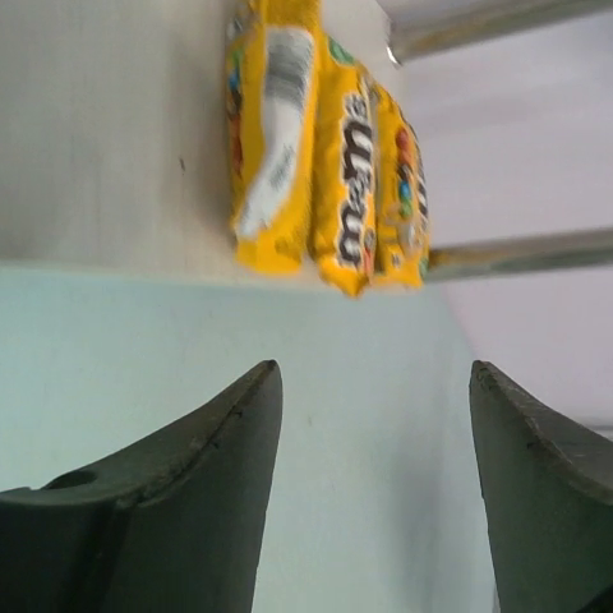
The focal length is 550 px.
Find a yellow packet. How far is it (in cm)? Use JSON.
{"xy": [402, 261], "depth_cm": 32.0}
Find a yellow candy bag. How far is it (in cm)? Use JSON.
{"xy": [342, 236], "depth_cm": 25.9}
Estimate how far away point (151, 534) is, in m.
0.064
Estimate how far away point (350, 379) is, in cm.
43.9
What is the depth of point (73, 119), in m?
0.156
